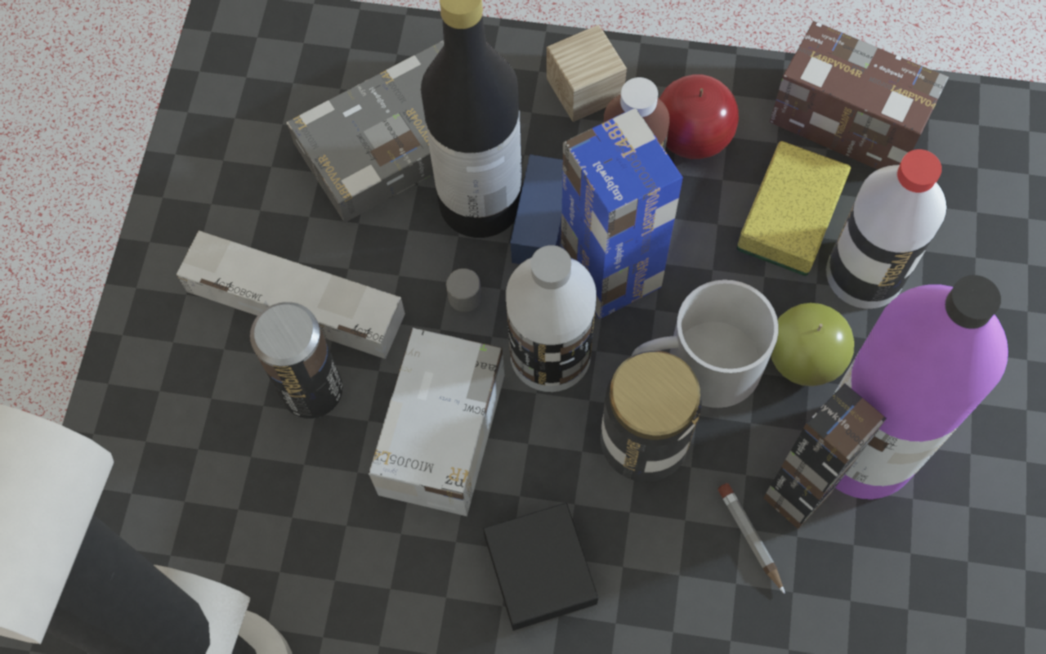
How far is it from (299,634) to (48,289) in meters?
1.13

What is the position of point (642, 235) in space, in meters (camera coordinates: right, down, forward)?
(0.094, -0.072, 1.034)

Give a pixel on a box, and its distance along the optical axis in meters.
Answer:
(856,97), 1.140 meters

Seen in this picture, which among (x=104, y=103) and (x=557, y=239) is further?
(x=104, y=103)

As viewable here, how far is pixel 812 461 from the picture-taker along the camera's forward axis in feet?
3.10

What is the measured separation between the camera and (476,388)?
1.06m

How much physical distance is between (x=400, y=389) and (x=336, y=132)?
10.44 inches

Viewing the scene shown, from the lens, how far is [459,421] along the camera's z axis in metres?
1.05

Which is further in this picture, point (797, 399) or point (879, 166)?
point (879, 166)

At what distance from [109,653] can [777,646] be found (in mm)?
538

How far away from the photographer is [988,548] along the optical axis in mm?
1066

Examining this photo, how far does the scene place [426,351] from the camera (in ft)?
3.51

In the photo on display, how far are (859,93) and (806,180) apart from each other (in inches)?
3.39

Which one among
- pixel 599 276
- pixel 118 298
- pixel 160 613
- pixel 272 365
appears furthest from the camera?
pixel 118 298

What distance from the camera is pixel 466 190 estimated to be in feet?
3.61

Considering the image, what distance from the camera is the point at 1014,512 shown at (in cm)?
107.7

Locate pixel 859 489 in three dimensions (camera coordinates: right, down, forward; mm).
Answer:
(272, 131, 1063)

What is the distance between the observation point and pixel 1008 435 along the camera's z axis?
110.2cm
